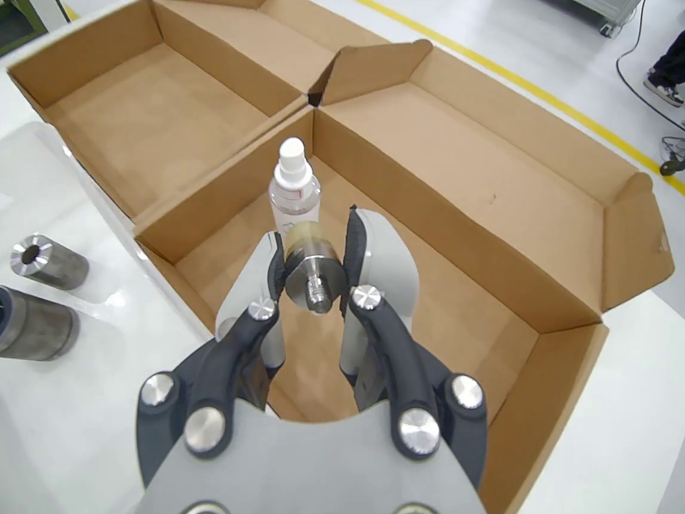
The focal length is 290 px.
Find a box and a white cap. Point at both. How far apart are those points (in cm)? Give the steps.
Box: pixel (165, 86), depth ≈ 39.6 cm
White cap: pixel (293, 171), depth ≈ 18.5 cm
Difference across the image ≈ 26.1 cm
Depth difference = 39.6 − 18.5 = 21.1 cm
Total distance = √(difference across the image² + depth difference²) = √(26.1² + 21.1²) = 33.6 cm
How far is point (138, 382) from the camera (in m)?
0.24
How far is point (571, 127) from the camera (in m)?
0.34
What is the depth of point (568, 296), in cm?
21.8
